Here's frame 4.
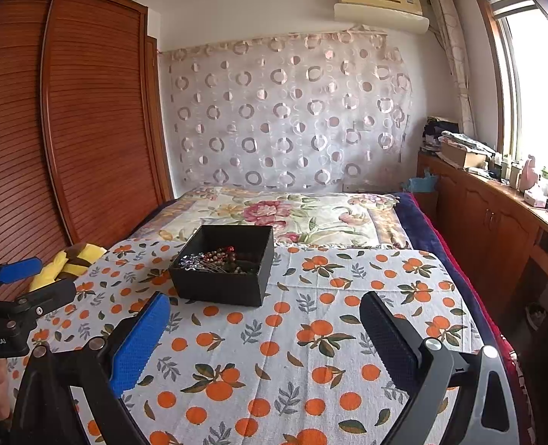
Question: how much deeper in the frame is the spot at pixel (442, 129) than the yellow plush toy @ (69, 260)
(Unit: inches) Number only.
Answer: 40.0

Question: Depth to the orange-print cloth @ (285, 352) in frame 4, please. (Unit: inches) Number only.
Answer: 9.0

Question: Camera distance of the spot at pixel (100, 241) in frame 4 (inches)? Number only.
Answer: 34.7

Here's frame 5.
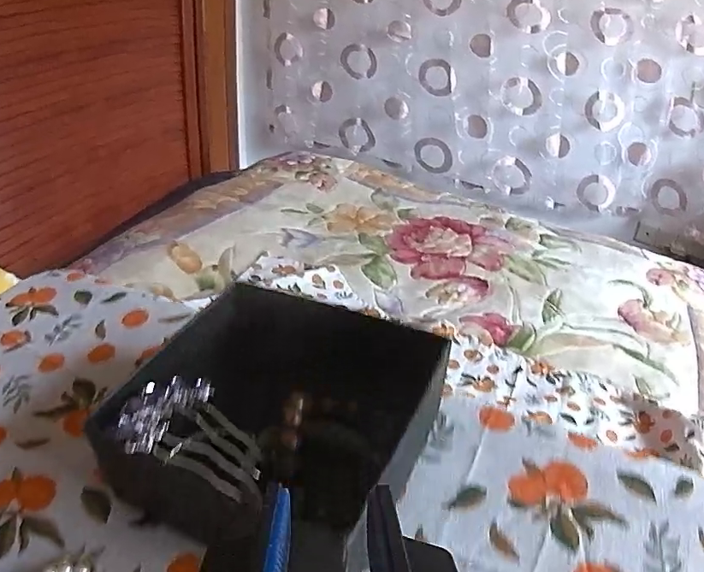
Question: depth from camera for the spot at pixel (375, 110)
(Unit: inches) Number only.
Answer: 81.5

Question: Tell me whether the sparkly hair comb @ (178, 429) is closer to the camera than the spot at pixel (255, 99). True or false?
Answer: True

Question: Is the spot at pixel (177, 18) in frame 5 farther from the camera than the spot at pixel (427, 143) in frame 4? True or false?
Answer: False

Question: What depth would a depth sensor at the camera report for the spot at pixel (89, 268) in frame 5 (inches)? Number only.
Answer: 33.5

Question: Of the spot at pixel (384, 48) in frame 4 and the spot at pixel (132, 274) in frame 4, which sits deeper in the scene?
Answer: spot at pixel (384, 48) in frame 4

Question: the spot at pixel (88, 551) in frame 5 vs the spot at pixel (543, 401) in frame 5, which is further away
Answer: spot at pixel (543, 401) in frame 5

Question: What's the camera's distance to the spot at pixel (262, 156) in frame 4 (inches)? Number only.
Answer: 83.6

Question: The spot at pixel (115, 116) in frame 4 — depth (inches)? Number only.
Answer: 35.8

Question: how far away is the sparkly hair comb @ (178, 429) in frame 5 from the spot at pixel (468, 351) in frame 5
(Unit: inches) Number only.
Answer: 25.0

